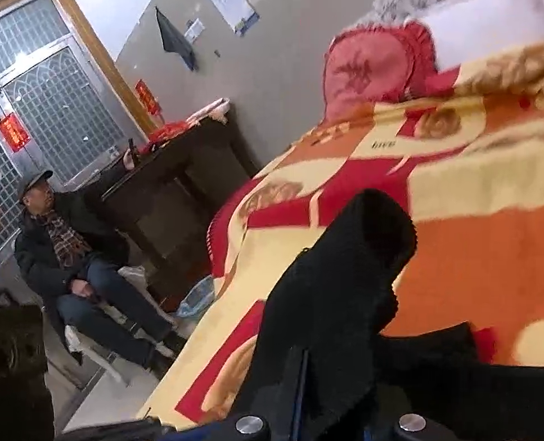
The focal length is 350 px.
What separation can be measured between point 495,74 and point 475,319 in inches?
22.82

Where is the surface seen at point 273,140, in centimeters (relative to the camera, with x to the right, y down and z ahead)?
(0.2, -44.5, 188.3)

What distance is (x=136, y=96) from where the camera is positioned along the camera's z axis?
2361 millimetres

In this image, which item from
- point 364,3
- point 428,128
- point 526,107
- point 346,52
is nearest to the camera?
point 526,107

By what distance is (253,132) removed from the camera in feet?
6.365

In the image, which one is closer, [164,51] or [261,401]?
[261,401]

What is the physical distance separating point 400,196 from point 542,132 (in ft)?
0.742

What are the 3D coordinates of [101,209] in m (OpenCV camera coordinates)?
(-0.839, -0.078, 1.556)

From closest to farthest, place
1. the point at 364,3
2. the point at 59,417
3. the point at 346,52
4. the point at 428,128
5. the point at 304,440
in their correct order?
the point at 304,440 → the point at 428,128 → the point at 346,52 → the point at 364,3 → the point at 59,417

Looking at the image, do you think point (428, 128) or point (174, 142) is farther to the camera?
point (174, 142)

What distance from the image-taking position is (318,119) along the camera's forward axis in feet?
5.253

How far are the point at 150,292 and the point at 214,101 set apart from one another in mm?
1160

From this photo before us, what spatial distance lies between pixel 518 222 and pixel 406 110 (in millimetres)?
571

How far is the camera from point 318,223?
38.8cm

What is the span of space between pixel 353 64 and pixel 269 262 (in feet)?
2.261

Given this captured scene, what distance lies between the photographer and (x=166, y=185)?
2.547 meters

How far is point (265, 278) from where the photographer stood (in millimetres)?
413

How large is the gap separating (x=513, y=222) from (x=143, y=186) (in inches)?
65.54

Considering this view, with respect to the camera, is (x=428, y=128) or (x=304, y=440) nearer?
(x=304, y=440)

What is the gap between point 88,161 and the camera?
2.208 m

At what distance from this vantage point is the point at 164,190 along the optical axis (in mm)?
2559

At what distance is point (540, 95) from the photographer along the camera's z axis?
1.628 ft

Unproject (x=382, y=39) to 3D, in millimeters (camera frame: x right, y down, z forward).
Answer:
(264, -482, 778)
